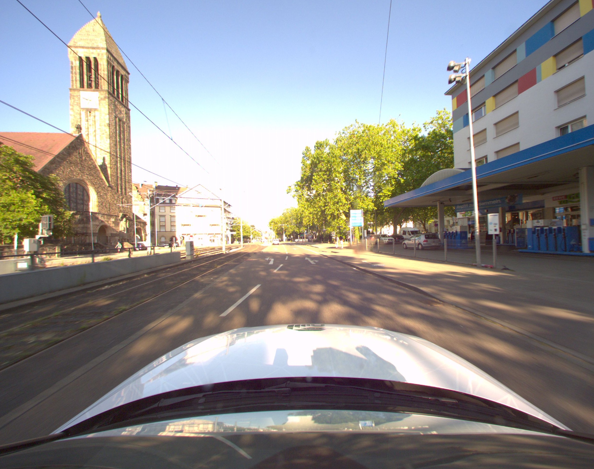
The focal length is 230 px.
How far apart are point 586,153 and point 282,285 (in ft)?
44.2

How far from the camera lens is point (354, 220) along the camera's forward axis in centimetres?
2634

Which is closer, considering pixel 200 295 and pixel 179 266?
pixel 200 295

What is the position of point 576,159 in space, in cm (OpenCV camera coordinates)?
(1243, -328, 995)

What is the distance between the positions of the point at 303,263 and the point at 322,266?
1.51m

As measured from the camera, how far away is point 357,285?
714 centimetres

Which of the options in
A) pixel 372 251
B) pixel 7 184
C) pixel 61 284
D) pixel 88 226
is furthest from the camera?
pixel 88 226

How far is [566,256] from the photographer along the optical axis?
10758 millimetres

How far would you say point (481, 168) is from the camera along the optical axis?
12328 millimetres

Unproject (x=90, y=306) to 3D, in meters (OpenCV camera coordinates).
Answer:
(-4.69, 1.61, 5.37)

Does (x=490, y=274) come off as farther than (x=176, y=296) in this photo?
Yes

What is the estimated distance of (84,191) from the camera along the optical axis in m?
42.6

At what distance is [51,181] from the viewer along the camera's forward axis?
30.5m

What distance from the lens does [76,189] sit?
41118 mm

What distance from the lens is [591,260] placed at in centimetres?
944

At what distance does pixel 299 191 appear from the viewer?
4173 cm

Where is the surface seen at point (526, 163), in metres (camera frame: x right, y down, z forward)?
(10.32, -3.16, 10.14)

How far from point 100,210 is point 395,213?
5660cm

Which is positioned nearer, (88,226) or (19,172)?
(19,172)

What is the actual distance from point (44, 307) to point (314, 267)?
8932 millimetres

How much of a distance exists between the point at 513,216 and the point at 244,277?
1028 inches

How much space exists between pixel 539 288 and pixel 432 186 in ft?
40.7

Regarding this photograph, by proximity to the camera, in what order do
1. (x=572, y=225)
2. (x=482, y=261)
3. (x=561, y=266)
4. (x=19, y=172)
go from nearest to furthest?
(x=561, y=266)
(x=482, y=261)
(x=572, y=225)
(x=19, y=172)
